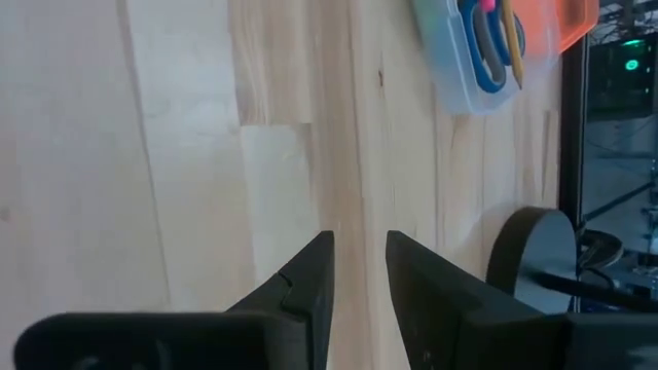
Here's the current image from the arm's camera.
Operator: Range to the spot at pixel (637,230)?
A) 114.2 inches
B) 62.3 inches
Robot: A)
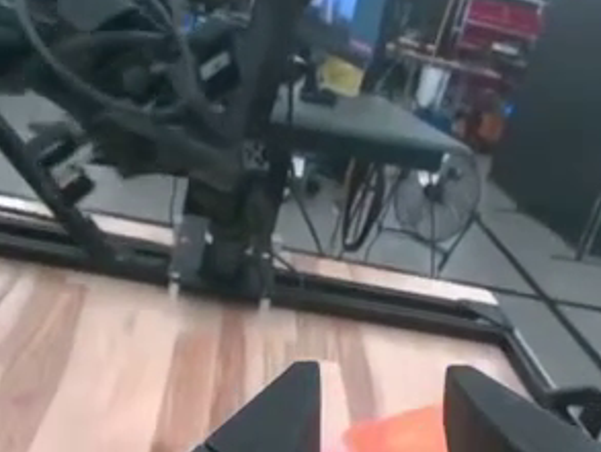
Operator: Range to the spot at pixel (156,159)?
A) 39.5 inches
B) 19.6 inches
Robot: B)
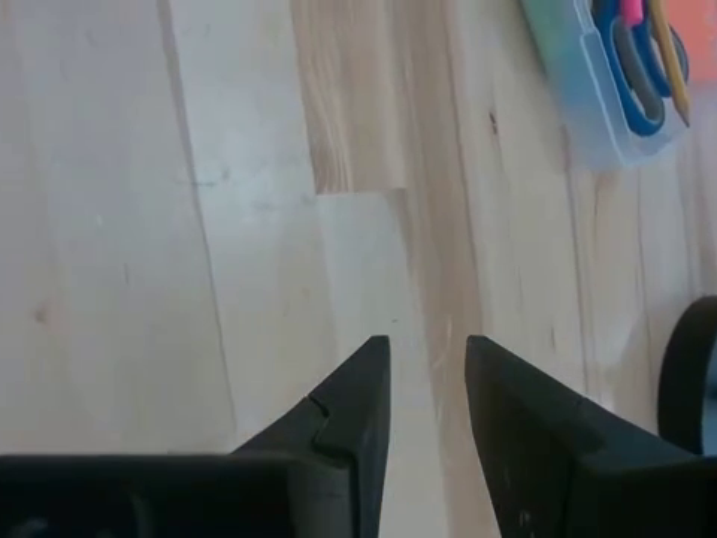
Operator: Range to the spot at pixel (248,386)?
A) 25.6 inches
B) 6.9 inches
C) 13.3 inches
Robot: B)
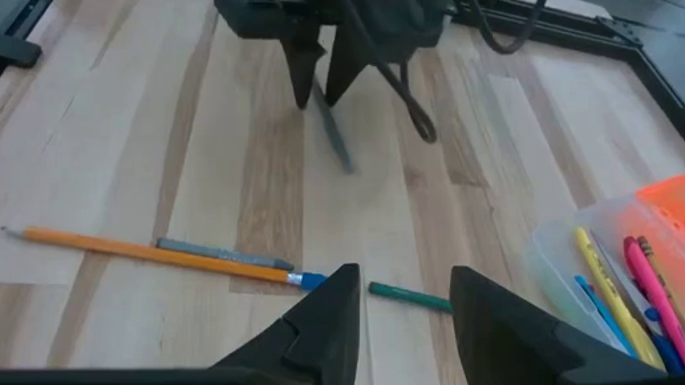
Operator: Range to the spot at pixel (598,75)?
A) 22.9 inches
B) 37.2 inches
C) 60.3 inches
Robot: A)
